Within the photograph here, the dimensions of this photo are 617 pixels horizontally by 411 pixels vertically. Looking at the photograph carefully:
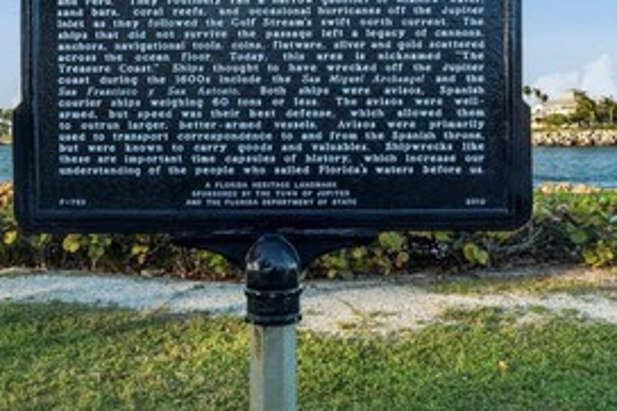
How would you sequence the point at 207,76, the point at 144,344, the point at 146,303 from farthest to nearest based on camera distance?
the point at 146,303, the point at 144,344, the point at 207,76

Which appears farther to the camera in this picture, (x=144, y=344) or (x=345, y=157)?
(x=144, y=344)

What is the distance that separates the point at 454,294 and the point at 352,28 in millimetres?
5125

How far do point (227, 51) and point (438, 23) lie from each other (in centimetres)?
69

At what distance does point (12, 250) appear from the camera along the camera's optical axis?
9.13 meters

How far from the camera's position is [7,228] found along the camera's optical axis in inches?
357

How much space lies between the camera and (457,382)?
16.6 ft

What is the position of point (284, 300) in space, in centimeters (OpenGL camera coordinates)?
(-7, -27, -247)

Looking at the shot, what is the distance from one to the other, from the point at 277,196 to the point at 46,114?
0.81 m

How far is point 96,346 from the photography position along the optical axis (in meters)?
5.78

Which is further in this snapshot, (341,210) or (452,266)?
(452,266)

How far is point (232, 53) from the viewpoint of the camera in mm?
2672

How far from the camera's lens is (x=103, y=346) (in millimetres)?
5775

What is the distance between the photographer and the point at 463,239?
28.7 ft

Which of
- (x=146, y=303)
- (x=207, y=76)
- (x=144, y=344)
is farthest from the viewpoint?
(x=146, y=303)

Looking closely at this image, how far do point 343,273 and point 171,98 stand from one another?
5.92 meters

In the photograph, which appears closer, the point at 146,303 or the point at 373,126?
the point at 373,126

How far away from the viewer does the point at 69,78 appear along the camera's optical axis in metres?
2.69

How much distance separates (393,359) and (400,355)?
12 cm

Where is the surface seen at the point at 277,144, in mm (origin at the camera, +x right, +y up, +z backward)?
(-102, 203, -2710)

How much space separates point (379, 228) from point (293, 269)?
0.38 meters

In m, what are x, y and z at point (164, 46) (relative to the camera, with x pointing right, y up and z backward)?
(-0.47, 0.52, -2.68)

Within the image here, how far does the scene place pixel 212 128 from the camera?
2696mm
